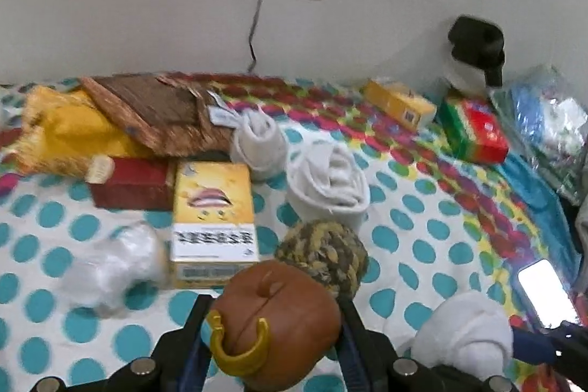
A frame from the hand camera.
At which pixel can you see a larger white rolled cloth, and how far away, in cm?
x=330, y=182, 20.7 cm
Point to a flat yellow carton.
x=215, y=228
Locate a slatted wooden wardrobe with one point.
not in the image
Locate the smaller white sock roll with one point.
x=258, y=145
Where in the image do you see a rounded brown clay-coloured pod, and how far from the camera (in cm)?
x=279, y=322, 8.6 cm
